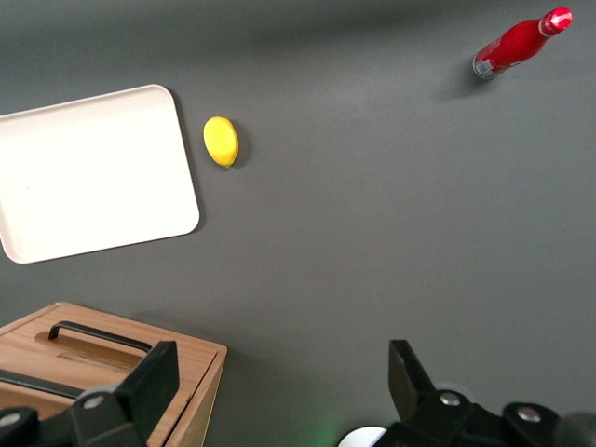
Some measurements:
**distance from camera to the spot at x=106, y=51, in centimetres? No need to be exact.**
63 cm

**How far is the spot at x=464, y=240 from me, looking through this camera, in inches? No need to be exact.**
26 in

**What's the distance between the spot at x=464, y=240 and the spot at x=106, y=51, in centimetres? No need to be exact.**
73 cm

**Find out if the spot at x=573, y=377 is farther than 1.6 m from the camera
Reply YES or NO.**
NO

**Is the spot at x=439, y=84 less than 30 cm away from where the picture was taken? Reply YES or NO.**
NO

